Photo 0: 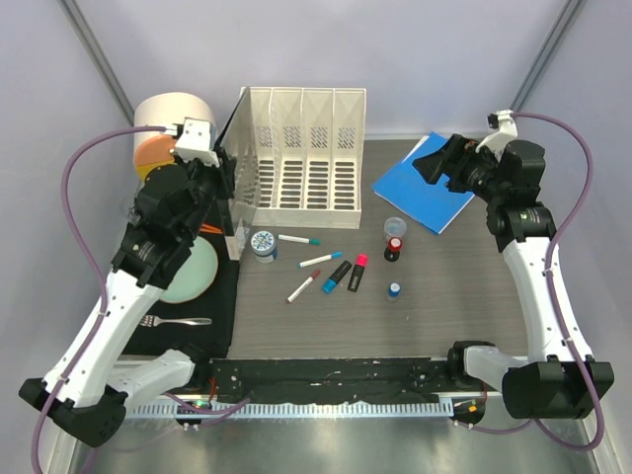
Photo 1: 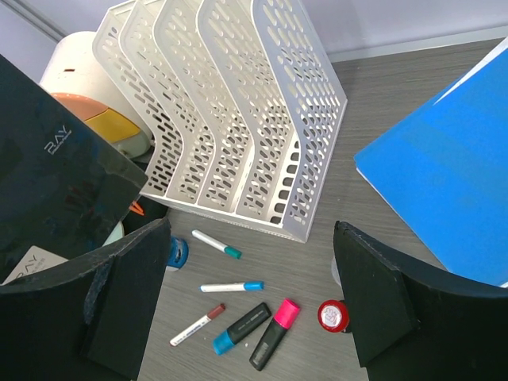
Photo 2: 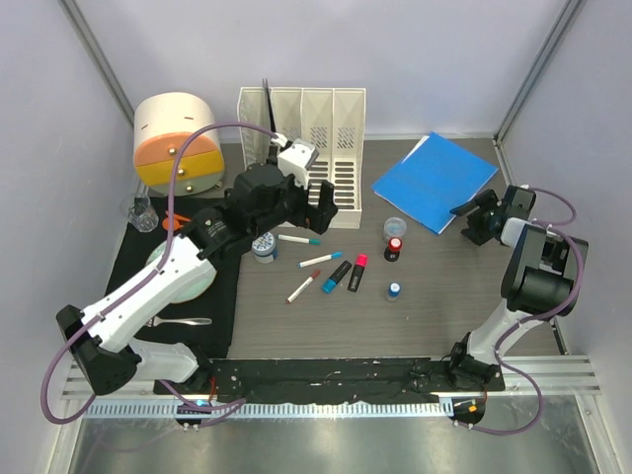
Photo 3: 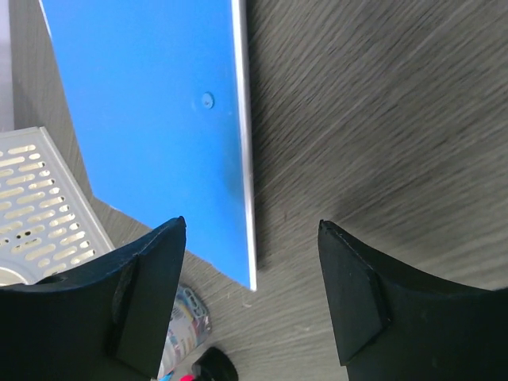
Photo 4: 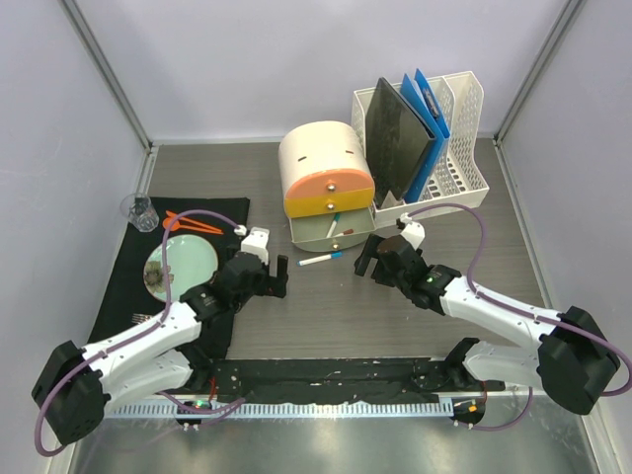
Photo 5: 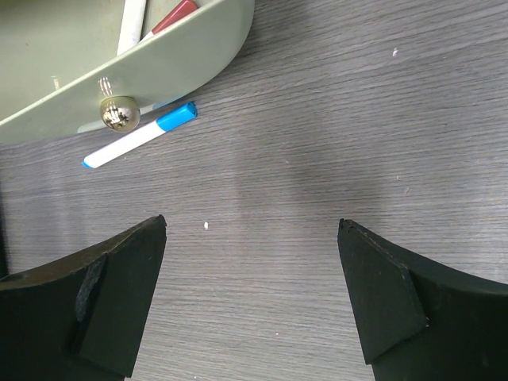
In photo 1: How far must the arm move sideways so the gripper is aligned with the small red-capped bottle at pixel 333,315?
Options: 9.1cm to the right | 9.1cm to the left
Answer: 9.1cm to the right
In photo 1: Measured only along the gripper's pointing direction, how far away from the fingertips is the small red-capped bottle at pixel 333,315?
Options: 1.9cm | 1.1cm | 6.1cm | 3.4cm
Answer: 3.4cm
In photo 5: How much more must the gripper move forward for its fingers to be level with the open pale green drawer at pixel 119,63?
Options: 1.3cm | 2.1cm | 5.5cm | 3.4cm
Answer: 5.5cm
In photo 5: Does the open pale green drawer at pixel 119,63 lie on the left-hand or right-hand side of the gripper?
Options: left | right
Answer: left
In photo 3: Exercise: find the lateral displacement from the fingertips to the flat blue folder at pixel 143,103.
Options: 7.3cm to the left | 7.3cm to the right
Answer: 7.3cm to the left
